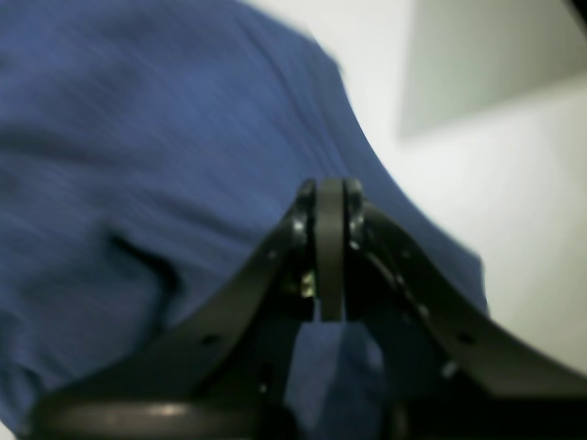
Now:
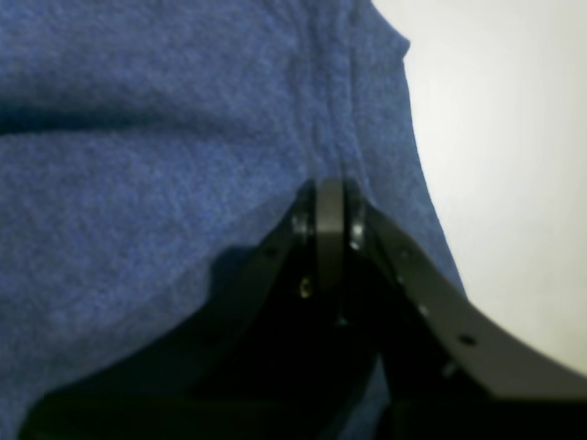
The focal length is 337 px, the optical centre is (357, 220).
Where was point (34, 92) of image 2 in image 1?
[71, 146]
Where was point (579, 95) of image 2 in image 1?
[359, 57]
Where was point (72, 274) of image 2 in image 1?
[95, 217]
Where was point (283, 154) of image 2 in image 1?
[181, 142]
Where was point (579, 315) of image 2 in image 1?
[406, 188]
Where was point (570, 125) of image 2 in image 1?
[358, 76]
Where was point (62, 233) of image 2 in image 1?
[89, 200]
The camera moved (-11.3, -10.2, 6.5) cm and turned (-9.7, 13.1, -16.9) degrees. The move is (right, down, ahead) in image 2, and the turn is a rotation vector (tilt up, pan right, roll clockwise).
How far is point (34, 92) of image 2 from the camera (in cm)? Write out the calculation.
Match in image 1: (71, 146)
Lens distortion: too large to triangulate
Depth ≈ 8.9 cm
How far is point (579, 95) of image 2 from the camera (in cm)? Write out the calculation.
Match in image 1: (359, 57)
Lens distortion: small
With the camera's turn undone = (359, 57) rotated by (9.7, -13.1, 16.9) degrees = (340, -25)
Parallax in x = 340 − 579 = -239 px
Pixels from centre = 340 − 357 = -17 px
Depth = (focal length × move right − pixels from centre × move ahead) / parallax = (337 × (-11.3) − (-17) × 6.5) / (-239) = (-3808.1 − (-110.5)) / (-239) = -3697.6 / (-239) = 15.5 cm
